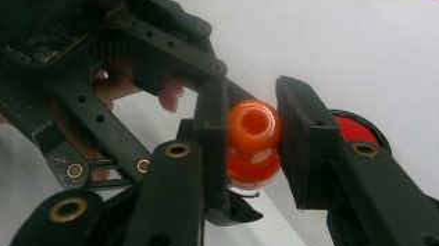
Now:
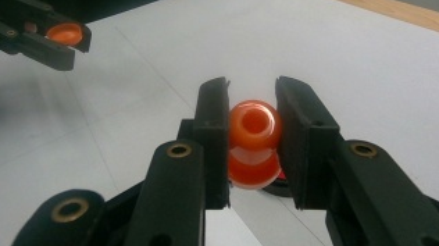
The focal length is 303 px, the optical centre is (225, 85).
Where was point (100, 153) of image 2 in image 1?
hidden
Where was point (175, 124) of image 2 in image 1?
hidden
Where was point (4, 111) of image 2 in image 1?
hidden
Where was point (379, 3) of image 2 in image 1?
out of view
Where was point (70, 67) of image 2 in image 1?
hidden
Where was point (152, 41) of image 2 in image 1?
hidden
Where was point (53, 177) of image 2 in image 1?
hidden
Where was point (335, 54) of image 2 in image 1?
[382, 40]
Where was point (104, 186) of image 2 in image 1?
hidden
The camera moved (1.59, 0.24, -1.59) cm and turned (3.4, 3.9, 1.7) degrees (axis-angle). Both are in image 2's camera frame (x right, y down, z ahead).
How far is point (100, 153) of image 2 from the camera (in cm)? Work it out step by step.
Same point in image 1: hidden, so can't triangulate
Depth ≈ 26.5 cm
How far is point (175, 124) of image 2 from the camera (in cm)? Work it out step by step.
Same point in image 1: hidden, so can't triangulate
Depth ≈ 28.4 cm
